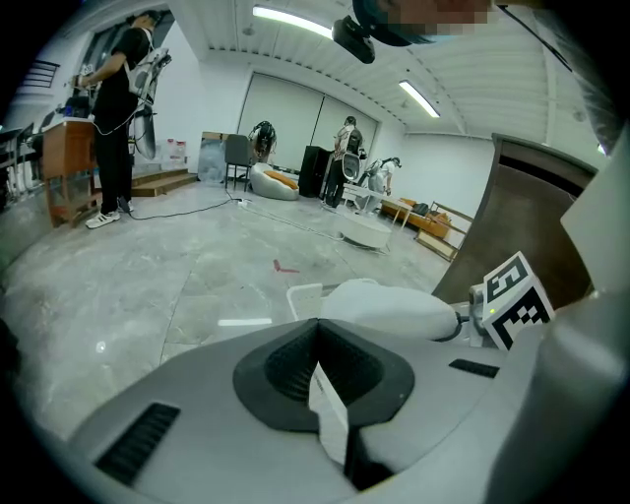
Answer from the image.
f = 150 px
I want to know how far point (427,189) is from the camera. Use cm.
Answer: 339
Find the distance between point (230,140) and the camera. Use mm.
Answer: 2086
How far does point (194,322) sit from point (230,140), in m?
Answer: 2.98
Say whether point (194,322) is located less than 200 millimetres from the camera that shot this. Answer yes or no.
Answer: no
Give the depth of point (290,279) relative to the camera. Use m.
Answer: 0.65
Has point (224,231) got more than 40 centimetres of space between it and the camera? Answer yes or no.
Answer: yes
